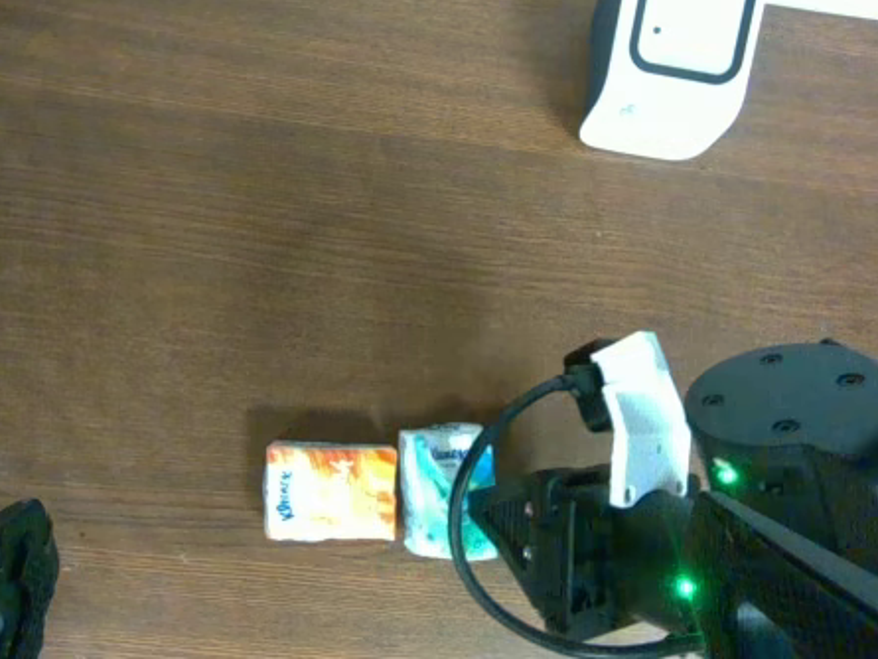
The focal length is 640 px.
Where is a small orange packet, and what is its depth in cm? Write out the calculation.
Position in the image: (326, 480)
Endpoints: (265, 492), (395, 492)
Apparent span = 395 - 265 = 130 px
Actual span: about 7.3 cm
Distance = focal length * actual span / apparent span = 640 * 7.3 / 130 = 35.9 cm
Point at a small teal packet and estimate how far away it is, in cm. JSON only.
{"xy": [437, 444], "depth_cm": 37.1}
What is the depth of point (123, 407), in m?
0.389
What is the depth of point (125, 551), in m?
0.373
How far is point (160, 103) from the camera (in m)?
0.431
